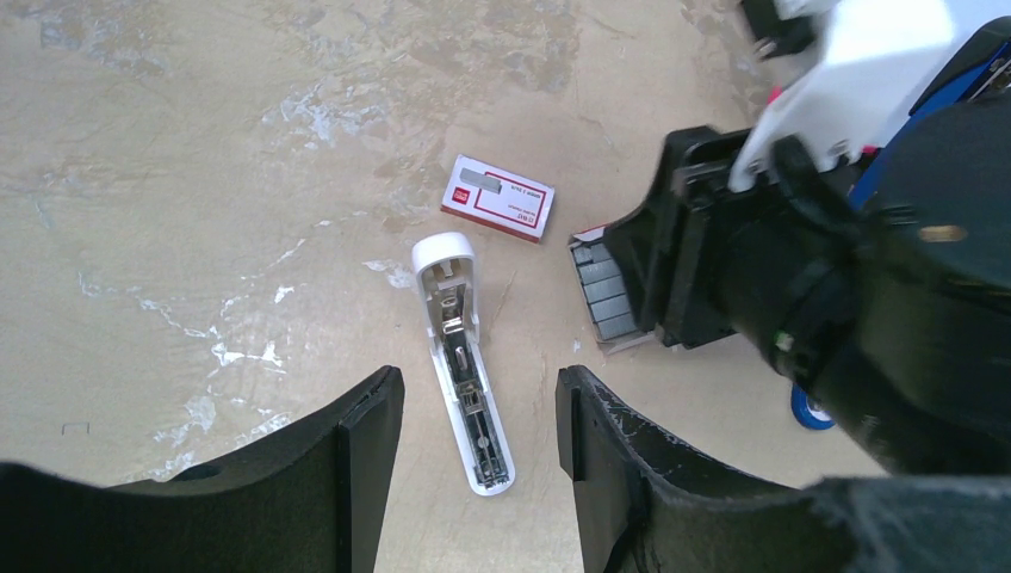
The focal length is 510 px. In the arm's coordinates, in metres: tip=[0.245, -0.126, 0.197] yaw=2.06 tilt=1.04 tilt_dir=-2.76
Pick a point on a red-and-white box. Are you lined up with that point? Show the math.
Red-and-white box: pixel (510, 208)
Going straight down, the gripper lands at: (452, 386)
Offset right in the picture ≈ 0.035 m
Offset up in the picture ≈ 0.114 m
Picture right, in the arm's axes = (cos(yaw), sin(yaw)) = (cos(2.06), sin(2.06)) = (-0.470, 0.883)
Picture up, in the arm's axes = (-sin(yaw), cos(yaw)) = (-0.883, -0.470)
Move = offset right × picture right + offset up × picture up = 0.035 × (-0.470, 0.883) + 0.114 × (-0.883, -0.470) = (-0.117, -0.023) m
Target = tip + move = (0.245, -0.126) + (-0.117, -0.023) = (0.128, -0.149) m
Length of the move = √((-0.117)² + (-0.023)²) = 0.119 m
Lined up (within 0.02 m)? 0.119 ≥ 0.02, so no
